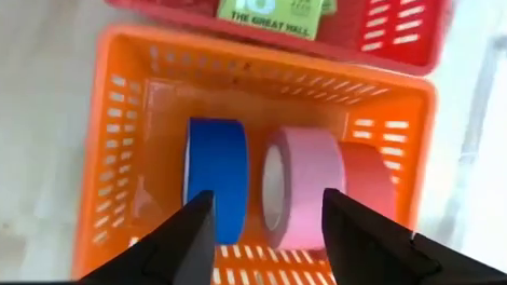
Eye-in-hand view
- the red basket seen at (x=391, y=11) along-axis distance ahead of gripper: 112 mm
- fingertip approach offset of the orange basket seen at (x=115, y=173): 52 mm
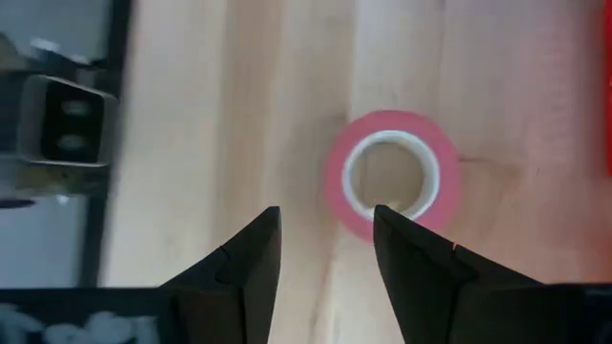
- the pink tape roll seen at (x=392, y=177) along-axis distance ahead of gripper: 58 mm
